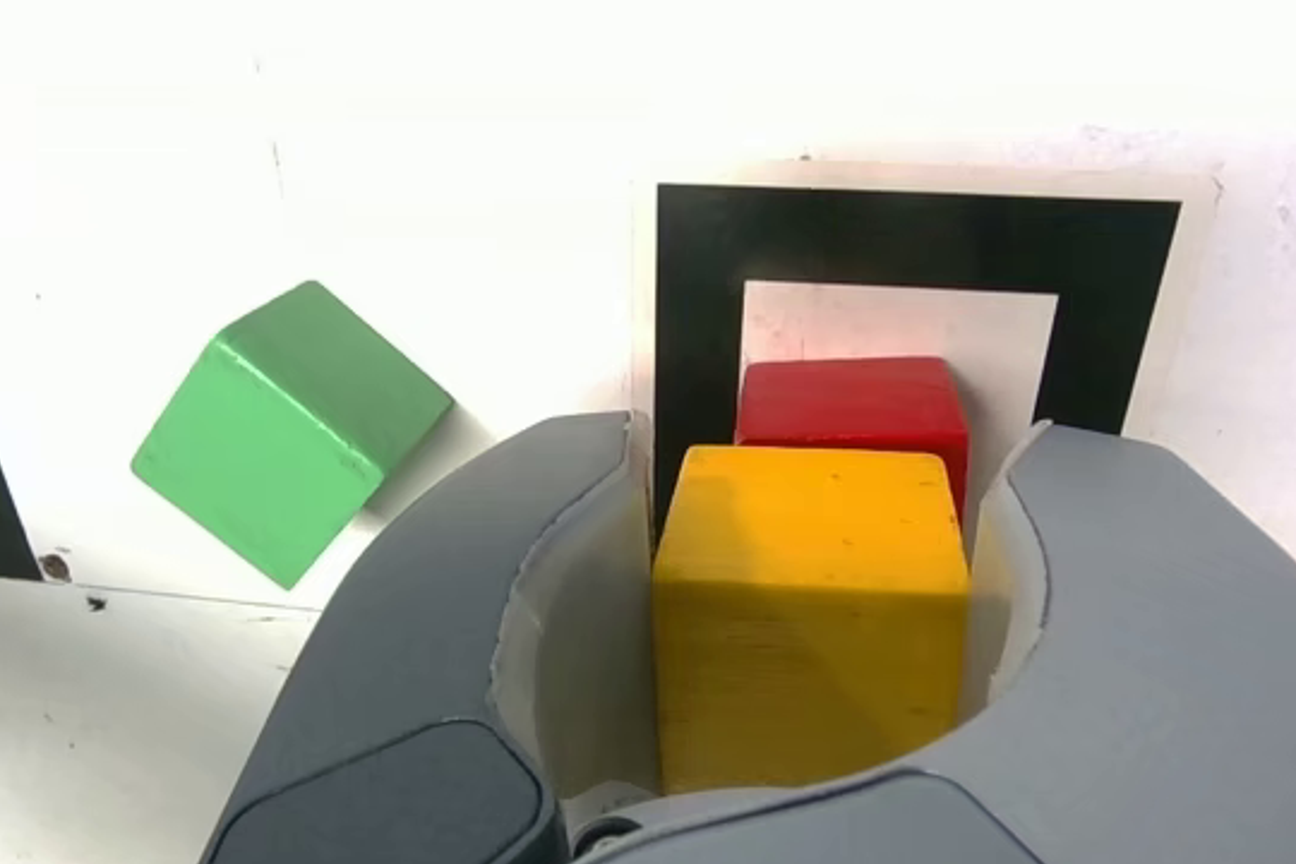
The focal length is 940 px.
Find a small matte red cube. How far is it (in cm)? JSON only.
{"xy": [846, 404], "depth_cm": 16.8}
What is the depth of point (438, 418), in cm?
20.5
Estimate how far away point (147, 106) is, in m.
0.190
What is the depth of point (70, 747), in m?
0.286
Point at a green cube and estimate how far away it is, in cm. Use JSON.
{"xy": [301, 409], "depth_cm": 17.3}
